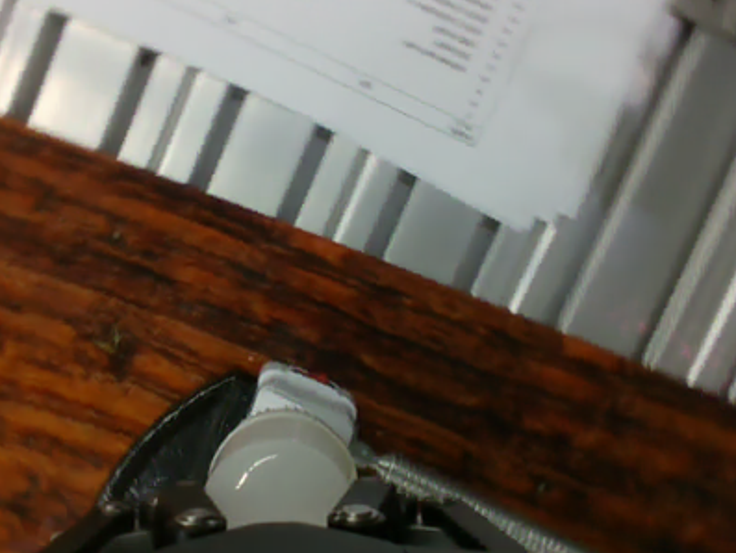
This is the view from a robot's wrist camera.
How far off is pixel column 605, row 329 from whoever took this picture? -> Pixel column 605, row 329 sits about 36.3 cm away.
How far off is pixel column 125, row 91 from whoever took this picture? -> Pixel column 125, row 91 sits about 33.9 cm away.
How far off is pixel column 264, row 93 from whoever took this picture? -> Pixel column 264, row 93 sits about 34.1 cm away.
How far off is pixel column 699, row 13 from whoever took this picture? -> Pixel column 699, row 13 sits about 35.0 cm away.
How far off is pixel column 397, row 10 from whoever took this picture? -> Pixel column 397, row 10 sits about 34.1 cm away.
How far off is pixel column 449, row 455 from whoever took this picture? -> Pixel column 449, row 455 sits about 36.2 cm away.
